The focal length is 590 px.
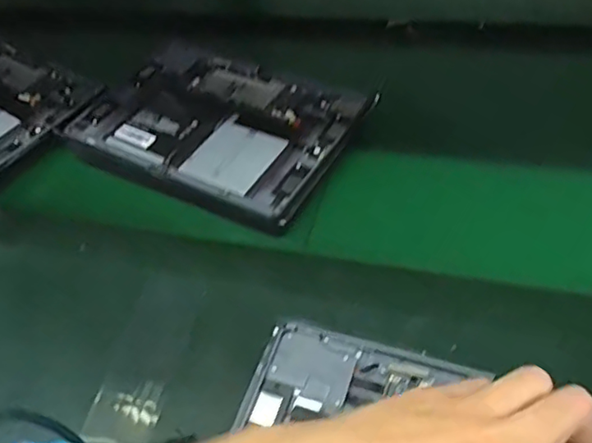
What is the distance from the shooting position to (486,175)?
0.542 m

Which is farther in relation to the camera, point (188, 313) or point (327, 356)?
point (188, 313)

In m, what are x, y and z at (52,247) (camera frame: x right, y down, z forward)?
(-0.211, 0.022, 0.514)

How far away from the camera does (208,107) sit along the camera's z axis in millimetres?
574

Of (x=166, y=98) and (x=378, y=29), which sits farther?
(x=378, y=29)

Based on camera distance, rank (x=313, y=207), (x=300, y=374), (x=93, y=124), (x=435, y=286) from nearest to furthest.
1. (x=300, y=374)
2. (x=435, y=286)
3. (x=313, y=207)
4. (x=93, y=124)

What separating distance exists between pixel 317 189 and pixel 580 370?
0.808ft

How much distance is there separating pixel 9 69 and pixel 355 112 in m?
0.434

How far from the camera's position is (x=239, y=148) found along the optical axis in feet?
1.726

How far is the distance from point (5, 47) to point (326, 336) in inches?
23.24

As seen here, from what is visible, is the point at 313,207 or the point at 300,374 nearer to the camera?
the point at 300,374

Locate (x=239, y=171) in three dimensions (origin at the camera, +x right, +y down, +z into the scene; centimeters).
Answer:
(-4.9, -4.4, 50.8)

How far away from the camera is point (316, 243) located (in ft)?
1.596

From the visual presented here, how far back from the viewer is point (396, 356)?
0.334 m

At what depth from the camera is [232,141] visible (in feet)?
1.760

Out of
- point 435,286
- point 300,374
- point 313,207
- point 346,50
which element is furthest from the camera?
point 346,50

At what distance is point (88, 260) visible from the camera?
0.508 m

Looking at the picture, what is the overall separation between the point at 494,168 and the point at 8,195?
46.1 cm

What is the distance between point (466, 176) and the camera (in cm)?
54.1

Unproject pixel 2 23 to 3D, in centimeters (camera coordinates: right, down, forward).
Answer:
(-43.7, -29.5, 88.1)

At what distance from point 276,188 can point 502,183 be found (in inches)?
8.40

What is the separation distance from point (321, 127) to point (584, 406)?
0.348 meters

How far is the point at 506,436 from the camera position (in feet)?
0.767
